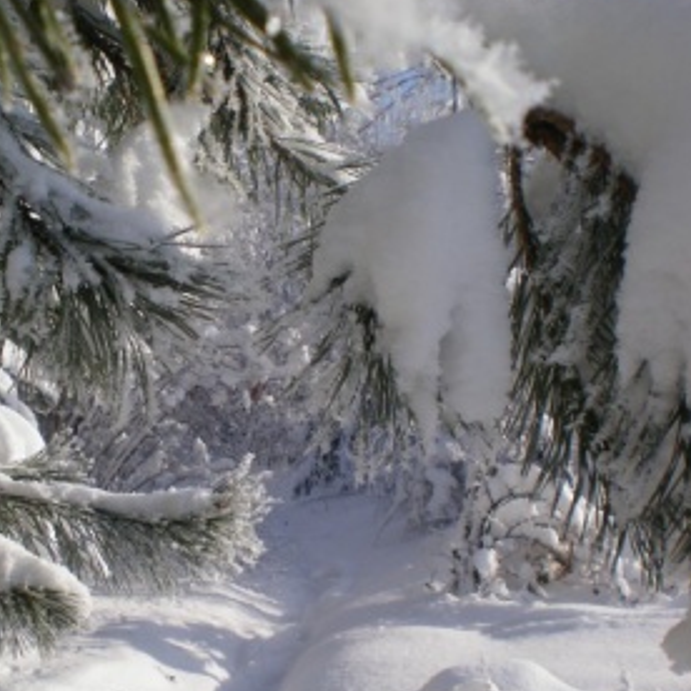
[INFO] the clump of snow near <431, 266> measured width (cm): 19
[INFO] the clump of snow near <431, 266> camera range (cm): 100
